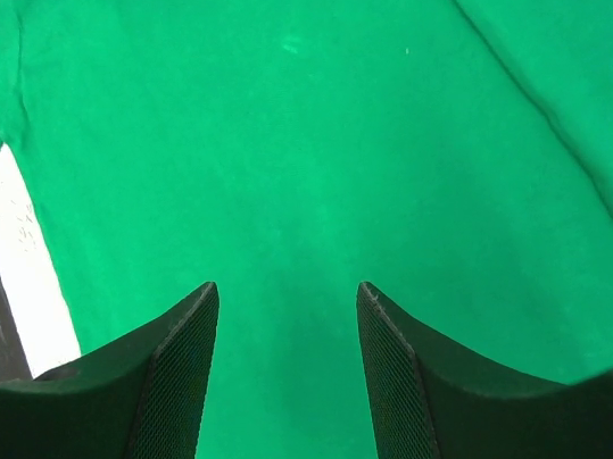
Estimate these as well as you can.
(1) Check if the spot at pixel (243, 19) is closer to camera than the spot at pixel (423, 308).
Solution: No.
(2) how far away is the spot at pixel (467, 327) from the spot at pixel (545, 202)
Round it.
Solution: Approx. 0.06m.
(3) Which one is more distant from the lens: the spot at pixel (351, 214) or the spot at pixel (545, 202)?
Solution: The spot at pixel (351, 214).
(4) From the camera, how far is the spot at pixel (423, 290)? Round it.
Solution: Approx. 0.21m.
